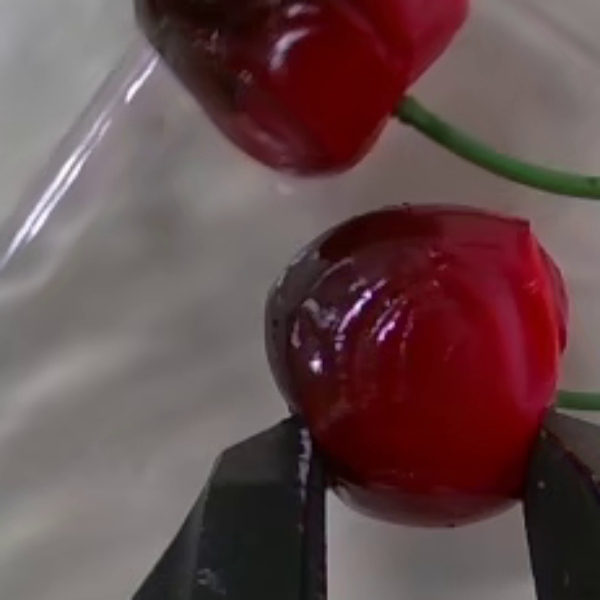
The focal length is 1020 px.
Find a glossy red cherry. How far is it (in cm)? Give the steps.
Position in the image: (419, 320)
Endpoints: (418, 206), (418, 523)
Span in the image = 523 - 206 = 317 px
True span: about 2.9 cm
Distance = focal length * true span / span in the image = 1020 * 2.9 / 317 = 9.3 cm
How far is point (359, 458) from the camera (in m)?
0.090
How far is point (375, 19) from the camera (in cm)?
8.7
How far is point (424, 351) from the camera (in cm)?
8.6
